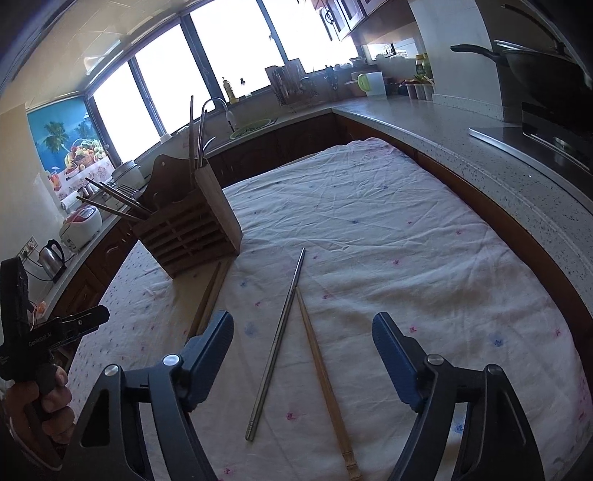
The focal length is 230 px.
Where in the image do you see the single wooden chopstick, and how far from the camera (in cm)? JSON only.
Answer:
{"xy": [324, 374], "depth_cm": 16.0}

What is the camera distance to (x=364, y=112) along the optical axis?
2.242 ft

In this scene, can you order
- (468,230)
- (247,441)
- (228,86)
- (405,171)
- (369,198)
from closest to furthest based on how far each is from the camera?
1. (247,441)
2. (468,230)
3. (369,198)
4. (405,171)
5. (228,86)

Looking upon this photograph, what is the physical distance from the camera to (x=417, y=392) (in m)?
0.060

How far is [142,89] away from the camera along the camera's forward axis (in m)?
1.343

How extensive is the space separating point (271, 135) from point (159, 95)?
145.4 cm

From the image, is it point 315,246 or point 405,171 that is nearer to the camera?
point 315,246

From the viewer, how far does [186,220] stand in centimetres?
28.8

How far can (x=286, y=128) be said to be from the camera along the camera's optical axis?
1.167 metres

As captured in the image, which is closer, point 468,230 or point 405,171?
point 468,230

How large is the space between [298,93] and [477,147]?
1453 mm

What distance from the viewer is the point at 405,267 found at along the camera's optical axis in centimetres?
21.2

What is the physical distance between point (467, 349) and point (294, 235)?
0.255m

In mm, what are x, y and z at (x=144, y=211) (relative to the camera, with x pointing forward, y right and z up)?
(299, -251, 68)

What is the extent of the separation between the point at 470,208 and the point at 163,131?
2.396 m

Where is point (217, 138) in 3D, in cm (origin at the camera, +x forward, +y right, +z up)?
(161.4, -69.3, 94.7)

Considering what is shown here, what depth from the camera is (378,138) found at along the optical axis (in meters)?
0.576

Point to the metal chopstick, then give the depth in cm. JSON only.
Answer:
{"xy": [278, 340], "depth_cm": 19.9}

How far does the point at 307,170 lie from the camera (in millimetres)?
498
